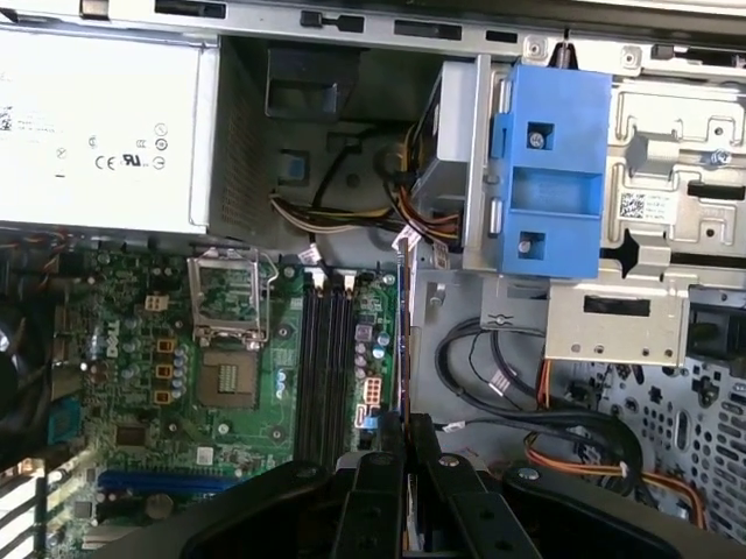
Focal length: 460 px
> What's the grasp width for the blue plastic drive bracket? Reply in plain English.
0.042 m
